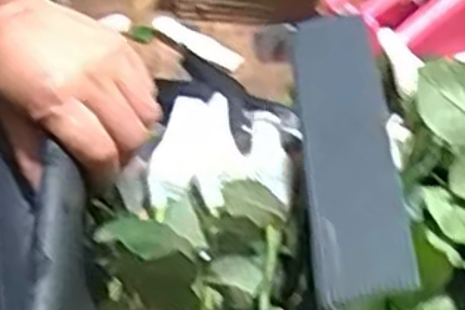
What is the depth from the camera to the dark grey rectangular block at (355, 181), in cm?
53.7
